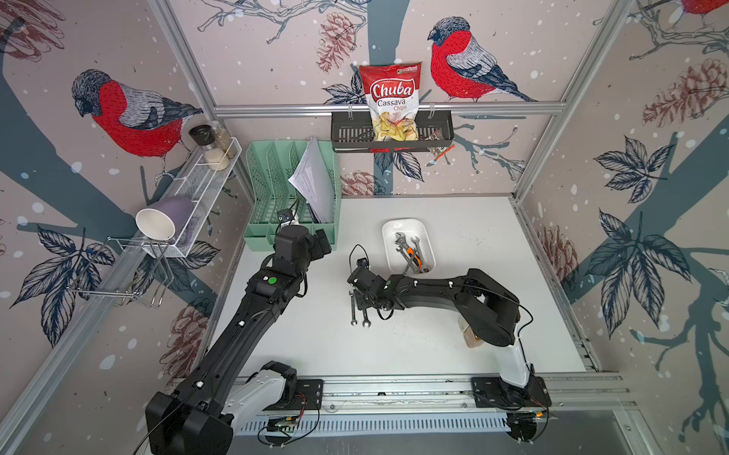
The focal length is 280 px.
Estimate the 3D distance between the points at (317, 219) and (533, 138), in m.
0.90
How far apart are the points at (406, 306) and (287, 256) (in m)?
0.30
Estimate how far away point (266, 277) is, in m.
0.54
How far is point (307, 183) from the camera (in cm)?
92.8
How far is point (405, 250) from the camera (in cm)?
104.4
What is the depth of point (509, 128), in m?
1.06
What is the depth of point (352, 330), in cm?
87.4
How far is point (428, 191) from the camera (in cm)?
127.3
